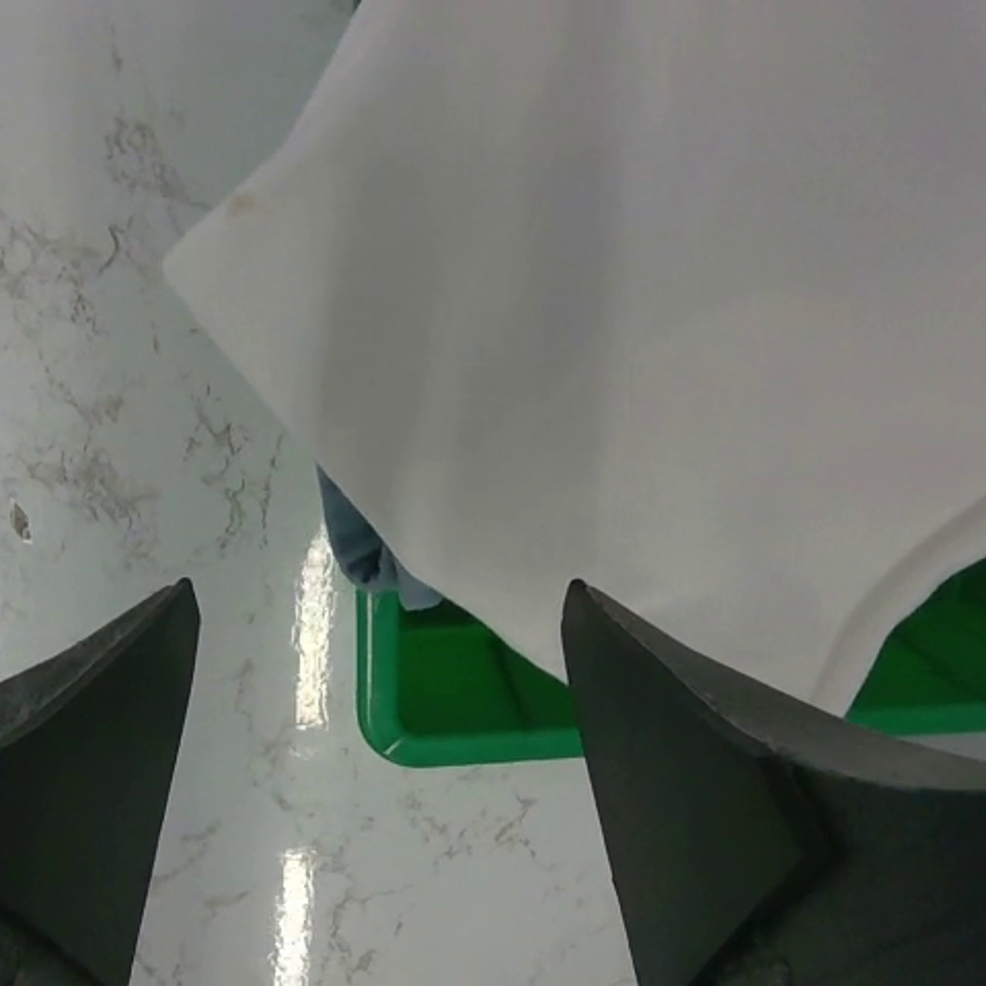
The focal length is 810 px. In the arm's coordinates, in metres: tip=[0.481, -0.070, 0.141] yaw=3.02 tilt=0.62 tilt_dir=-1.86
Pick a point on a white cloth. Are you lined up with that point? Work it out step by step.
White cloth: at (648, 298)
Spot straight below the gripper: (352, 524)
Gap right in the picture: about 0.071 m
Gap up in the picture: about 0.054 m
Picture right, in the arm's axes = (cos(yaw), sin(yaw)) = (cos(3.02), sin(3.02)) = (-0.993, 0.121)
Picture up, in the arm's axes = (-sin(yaw), cos(yaw)) = (-0.121, -0.993)
Move = gap right * picture right + gap up * picture up = 0.071 * (-0.993, 0.121) + 0.054 * (-0.121, -0.993) = (-0.077, -0.045) m
Goal = tip + move = (0.481, -0.070) + (-0.077, -0.045) = (0.404, -0.115) m
Distance to move = sqrt((-0.077)^2 + (-0.045)^2) = 0.089 m
Lined up (within 0.02 m)? 0.089 >= 0.02, so no
